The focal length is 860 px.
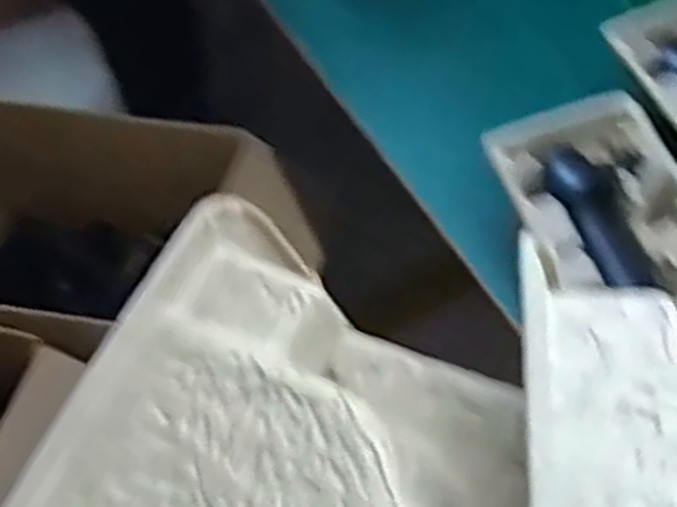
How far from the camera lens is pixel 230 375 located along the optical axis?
19.6 cm

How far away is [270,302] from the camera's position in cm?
21.0

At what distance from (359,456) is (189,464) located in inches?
1.53

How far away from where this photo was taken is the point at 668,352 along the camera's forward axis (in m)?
0.165

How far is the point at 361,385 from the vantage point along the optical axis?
0.748 ft

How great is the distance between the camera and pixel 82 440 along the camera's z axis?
7.96 inches

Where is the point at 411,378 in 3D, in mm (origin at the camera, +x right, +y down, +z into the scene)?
(19, 32, 220)

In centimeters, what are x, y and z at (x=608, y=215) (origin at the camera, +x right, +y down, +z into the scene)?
(23.7, -3.5, 73.1)

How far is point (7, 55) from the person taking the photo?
230.0 centimetres

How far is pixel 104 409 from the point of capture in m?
0.204

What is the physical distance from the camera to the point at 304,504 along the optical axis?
173mm

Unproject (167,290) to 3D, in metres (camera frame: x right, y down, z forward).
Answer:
(-0.037, 0.009, 0.213)

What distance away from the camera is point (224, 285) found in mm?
217
